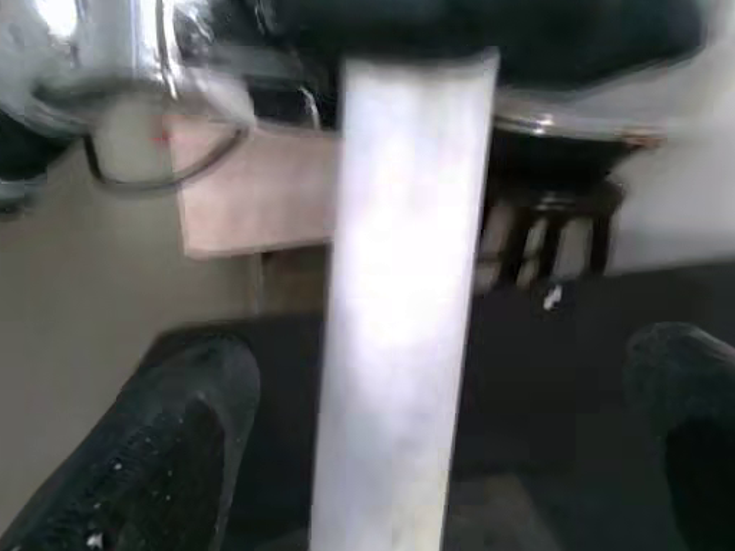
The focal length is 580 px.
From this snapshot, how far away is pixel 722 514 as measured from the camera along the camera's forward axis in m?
0.070

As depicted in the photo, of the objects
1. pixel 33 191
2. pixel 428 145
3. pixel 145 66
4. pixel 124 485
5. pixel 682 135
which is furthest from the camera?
pixel 682 135

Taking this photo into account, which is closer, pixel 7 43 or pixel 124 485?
pixel 124 485

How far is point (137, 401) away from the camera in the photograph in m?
0.072

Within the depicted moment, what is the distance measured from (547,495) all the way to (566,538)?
31 mm

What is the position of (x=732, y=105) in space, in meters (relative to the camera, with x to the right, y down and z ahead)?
(0.524, -0.244, 0.812)

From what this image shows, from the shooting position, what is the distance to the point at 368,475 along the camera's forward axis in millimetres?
106

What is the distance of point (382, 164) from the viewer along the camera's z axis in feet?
0.371

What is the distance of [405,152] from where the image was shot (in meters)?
0.112

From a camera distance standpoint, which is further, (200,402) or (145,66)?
(145,66)

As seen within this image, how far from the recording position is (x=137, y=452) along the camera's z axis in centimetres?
6.4

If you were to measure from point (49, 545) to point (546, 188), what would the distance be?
0.875 meters

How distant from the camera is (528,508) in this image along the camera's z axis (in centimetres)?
30.8

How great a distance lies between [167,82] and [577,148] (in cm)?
72.1

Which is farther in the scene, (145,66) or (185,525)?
(145,66)

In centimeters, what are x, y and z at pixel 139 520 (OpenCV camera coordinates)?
(-2.4, 2.6, 6.2)

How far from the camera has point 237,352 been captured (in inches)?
3.69

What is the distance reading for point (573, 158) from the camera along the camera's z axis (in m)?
0.814

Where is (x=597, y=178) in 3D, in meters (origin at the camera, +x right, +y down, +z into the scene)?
(0.348, -0.145, 0.864)

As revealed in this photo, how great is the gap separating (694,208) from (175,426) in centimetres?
96.5

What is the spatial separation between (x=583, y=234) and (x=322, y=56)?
85.0 cm

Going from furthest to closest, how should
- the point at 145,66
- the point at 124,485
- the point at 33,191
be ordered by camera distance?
the point at 33,191 → the point at 145,66 → the point at 124,485

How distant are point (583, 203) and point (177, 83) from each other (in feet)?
2.535
